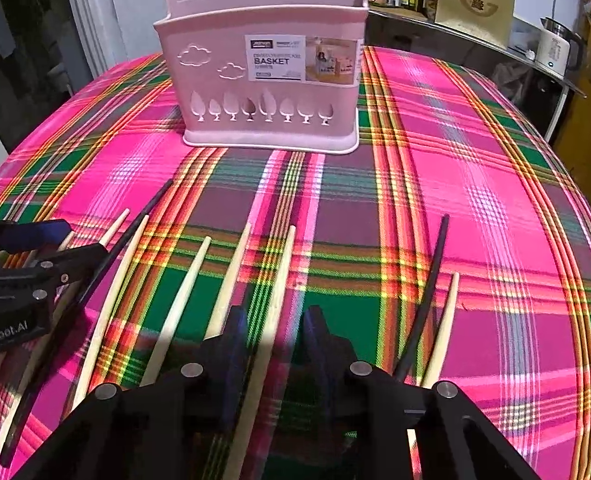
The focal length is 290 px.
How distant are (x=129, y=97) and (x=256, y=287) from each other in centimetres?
35.0

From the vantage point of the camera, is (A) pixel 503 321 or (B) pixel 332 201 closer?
(A) pixel 503 321

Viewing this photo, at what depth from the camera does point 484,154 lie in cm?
21.1

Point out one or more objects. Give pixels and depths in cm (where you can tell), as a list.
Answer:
- white kettle [554, 48]
- cream chopstick [275, 304]: 13.2 cm
- gold plaque [478, 1]
- plaid cloth [485, 211]: 16.8 cm

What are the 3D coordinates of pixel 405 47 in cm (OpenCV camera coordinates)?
(54.5, -91.0, 106.5)

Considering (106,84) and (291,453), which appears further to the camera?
(106,84)

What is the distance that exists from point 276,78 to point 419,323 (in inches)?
6.61

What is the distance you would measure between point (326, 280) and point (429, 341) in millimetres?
59

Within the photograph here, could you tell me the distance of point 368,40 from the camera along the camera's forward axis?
1.094 metres

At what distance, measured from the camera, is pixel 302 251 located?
5.91 inches

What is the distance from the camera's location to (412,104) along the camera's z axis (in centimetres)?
26.2

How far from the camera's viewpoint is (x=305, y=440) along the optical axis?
0.309ft

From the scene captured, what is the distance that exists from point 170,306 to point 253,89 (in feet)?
0.489

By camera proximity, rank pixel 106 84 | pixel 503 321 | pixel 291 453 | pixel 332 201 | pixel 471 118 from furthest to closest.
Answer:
pixel 106 84 > pixel 471 118 > pixel 332 201 > pixel 503 321 > pixel 291 453

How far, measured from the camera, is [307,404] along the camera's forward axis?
0.340 ft

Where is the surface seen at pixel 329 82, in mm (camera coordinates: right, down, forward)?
(24, -102, 165)

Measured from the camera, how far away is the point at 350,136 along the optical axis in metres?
0.202

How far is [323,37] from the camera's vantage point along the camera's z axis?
0.140 metres
